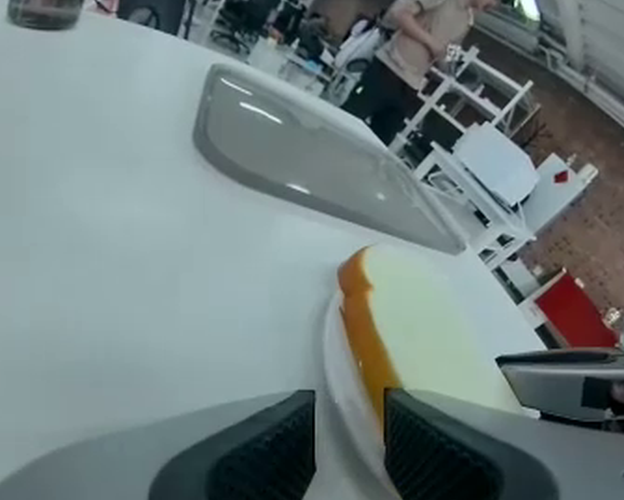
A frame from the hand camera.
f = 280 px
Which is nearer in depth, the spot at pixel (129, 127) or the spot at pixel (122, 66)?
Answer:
The spot at pixel (129, 127).
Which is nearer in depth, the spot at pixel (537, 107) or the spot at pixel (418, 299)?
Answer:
The spot at pixel (418, 299).
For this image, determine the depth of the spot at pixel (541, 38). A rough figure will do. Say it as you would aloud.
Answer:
Two hundred thirty-six centimetres.
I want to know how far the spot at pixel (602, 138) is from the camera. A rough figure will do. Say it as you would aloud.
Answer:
Two hundred twenty-one centimetres.
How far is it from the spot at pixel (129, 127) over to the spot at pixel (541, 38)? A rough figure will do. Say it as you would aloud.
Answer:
Four hundred fifty-four centimetres.
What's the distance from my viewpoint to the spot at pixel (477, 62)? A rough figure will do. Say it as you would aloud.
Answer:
Two hundred eighty-four centimetres.
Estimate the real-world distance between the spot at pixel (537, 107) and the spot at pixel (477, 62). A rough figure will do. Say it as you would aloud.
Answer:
One hundred two centimetres.
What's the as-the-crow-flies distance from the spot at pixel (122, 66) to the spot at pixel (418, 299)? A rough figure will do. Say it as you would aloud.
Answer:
Thirty-three centimetres.
